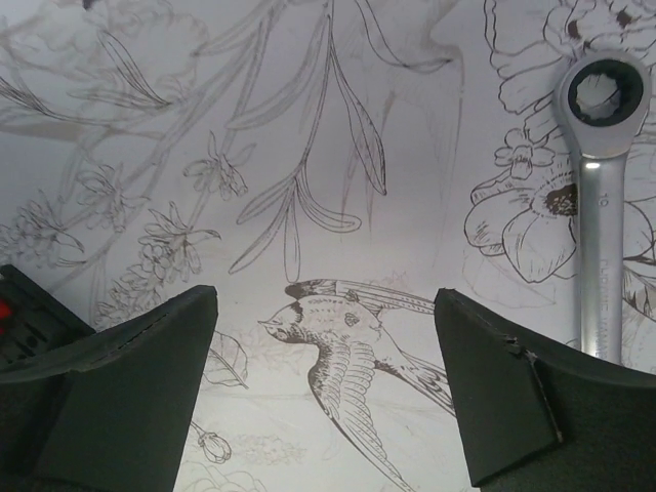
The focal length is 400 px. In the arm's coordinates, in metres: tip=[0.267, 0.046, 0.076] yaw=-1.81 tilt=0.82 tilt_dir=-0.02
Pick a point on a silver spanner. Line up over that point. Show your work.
Silver spanner: at (600, 140)
Where the gripper would land: (351, 271)
Offset right in the picture: about 0.112 m
Offset up in the picture: about 0.062 m
Picture right, in the arm's axes = (cos(yaw), sin(yaw)) = (cos(-1.81), sin(-1.81)) = (-0.237, -0.972)
Picture up, in the arm's axes = (-sin(yaw), cos(yaw)) = (0.972, -0.237)
Move = offset right * picture right + offset up * picture up = 0.112 * (-0.237, -0.972) + 0.062 * (0.972, -0.237) = (0.034, -0.124) m
New position = tip + move = (0.267, 0.046) + (0.034, -0.124) = (0.301, -0.078) m
Length of the move = sqrt(0.034^2 + (-0.124)^2) = 0.129 m
Already lined up (within 0.02 m)? 0.129 >= 0.02, so no
